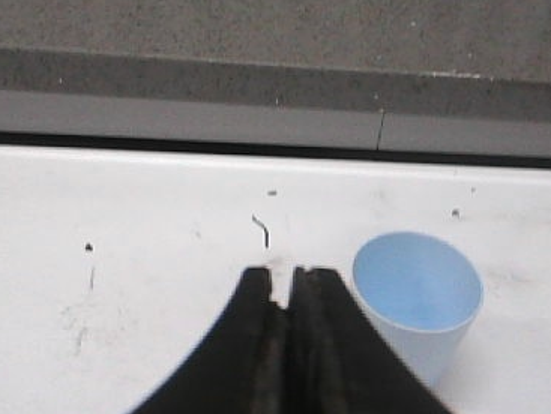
(1) Seen from the camera, which is farther off, point (424,120) or point (536,362)?
Solution: Looks like point (424,120).
(2) Estimate the true distance between point (365,83) and point (424,120).
Solution: Estimated: 2.7 inches.
(3) Could you work out the distance between point (155,132) and point (5,32)?
Solution: The distance is about 5.4 inches.
(4) What's the distance from my viewpoint to point (5,32)?
Solution: The camera is 22.2 inches from point (5,32).
(5) Give me the range from the camera to point (365,83).
Solution: Depth: 22.3 inches.
(6) When you look at this photo, can you tell me which of the two, point (337,279) or point (155,132), is positioned farther away from the camera that took it?
Solution: Point (155,132) is further.
(7) How far into the scene is point (518,93), counting from the camera?
Solution: Around 22.4 inches.
(8) Q: distance between point (337,279) and point (536,362)?
Solution: About 16.1 inches apart.
